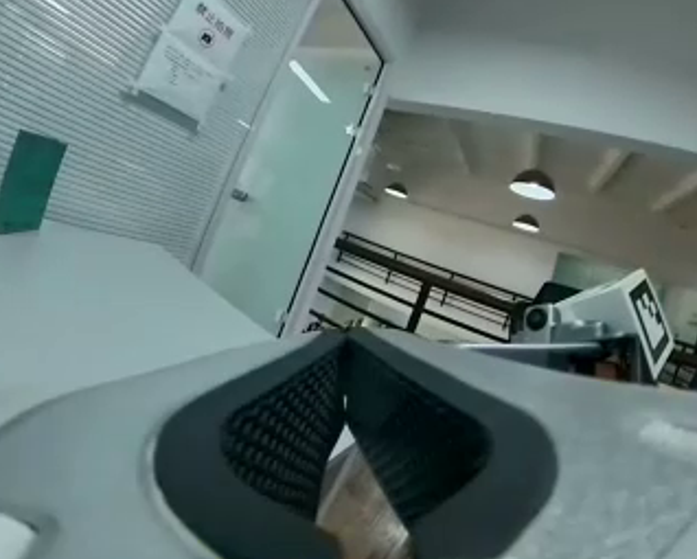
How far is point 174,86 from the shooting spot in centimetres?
97.6

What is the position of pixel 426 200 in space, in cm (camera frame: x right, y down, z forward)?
(145.8, -141.6, 594.2)

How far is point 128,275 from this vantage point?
83.3cm

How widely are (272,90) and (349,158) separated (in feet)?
2.98

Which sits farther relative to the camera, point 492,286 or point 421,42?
point 492,286

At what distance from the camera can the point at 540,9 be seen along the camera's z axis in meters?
1.66

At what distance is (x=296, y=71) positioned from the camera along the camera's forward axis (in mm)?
1471

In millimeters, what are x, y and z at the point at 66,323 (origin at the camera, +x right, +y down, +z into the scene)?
(-500, 115, 518)

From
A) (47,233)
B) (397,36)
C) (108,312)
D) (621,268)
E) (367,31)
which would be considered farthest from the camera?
(621,268)

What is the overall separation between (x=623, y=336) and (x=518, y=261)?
19.946 ft

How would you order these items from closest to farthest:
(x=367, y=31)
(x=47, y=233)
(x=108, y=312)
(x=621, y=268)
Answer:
(x=108, y=312) < (x=47, y=233) < (x=367, y=31) < (x=621, y=268)

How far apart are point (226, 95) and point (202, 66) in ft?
0.58

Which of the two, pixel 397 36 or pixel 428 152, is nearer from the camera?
pixel 397 36

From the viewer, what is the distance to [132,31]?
0.76m

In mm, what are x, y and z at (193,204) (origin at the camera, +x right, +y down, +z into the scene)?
(-662, -288, 1317)

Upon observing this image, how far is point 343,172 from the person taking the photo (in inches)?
86.33

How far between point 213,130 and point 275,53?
489 millimetres

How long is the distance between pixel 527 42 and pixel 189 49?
2176 millimetres

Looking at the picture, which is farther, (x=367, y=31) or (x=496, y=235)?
(x=496, y=235)

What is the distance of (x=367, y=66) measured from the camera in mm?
1965

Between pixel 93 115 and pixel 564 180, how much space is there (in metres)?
6.59

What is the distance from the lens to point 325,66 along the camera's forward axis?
1638mm

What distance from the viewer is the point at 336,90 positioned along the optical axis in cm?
181.2
